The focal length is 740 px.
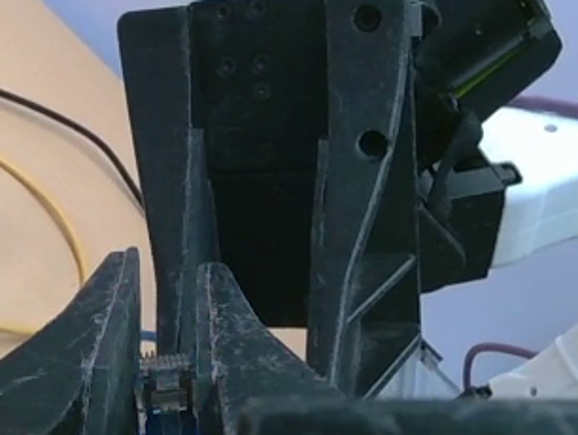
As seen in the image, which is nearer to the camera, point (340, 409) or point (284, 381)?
point (340, 409)

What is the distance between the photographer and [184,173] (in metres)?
0.19

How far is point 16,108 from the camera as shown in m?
0.61

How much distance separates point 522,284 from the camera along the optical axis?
843 mm

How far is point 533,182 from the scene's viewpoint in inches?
12.83

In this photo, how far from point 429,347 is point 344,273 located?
75.4 cm

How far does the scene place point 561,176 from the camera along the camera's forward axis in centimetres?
33.2

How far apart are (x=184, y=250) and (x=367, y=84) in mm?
62

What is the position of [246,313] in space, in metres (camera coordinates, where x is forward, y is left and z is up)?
(0.110, 0.006, -0.014)

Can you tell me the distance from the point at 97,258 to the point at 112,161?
5.10 inches

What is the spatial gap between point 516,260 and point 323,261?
0.20m

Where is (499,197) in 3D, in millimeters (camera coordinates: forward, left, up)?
(318, -86, 9)

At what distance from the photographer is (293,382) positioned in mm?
85

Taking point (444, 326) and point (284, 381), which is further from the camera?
point (444, 326)

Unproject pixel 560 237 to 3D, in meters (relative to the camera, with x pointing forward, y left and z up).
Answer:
(0.354, -0.122, -0.009)

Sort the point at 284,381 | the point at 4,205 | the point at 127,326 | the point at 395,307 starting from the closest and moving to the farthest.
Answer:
1. the point at 284,381
2. the point at 127,326
3. the point at 395,307
4. the point at 4,205

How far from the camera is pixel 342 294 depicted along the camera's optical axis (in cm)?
17.5

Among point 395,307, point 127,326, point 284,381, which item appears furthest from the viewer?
point 395,307

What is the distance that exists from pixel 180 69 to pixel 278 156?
0.04 metres

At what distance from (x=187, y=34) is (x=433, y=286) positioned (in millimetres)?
171

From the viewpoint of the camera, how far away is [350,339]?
0.19 m

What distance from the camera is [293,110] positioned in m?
0.21

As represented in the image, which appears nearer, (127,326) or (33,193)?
(127,326)
